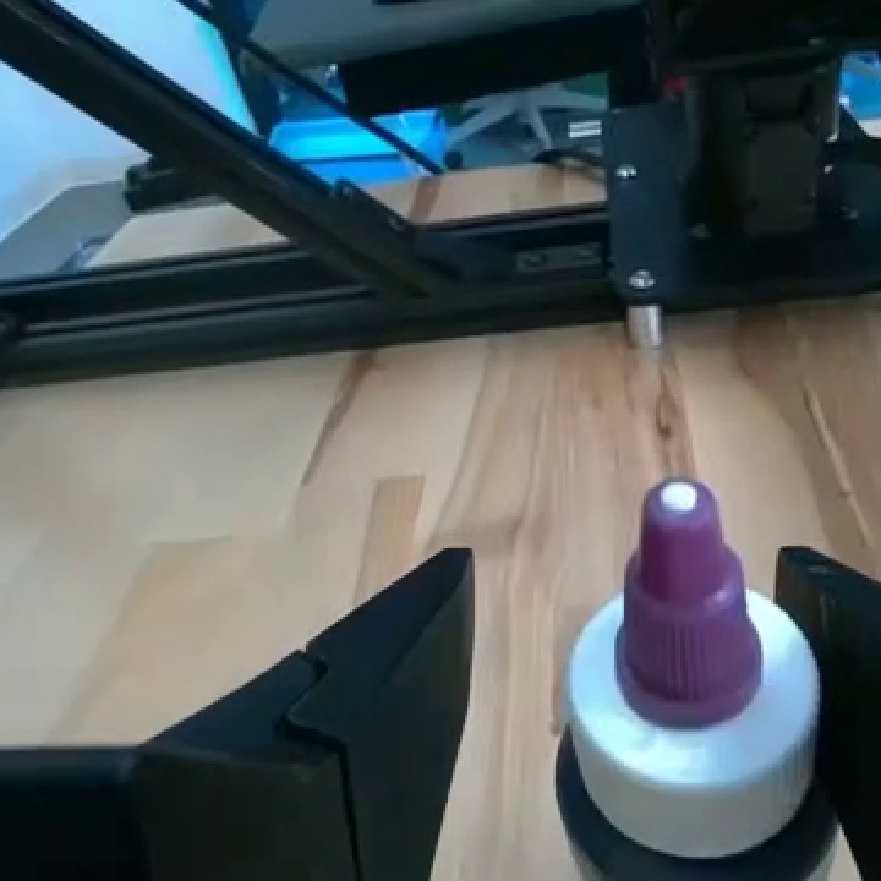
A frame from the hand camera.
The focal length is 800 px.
1. Judging by the image, how wide do you think the purple cap is in cm? Reply in plain English.
That'd be about 1.2 cm.
2. How far into the scene is the purple cap, counting from the camera in cm? Reply in plain English.
8.2 cm or so.
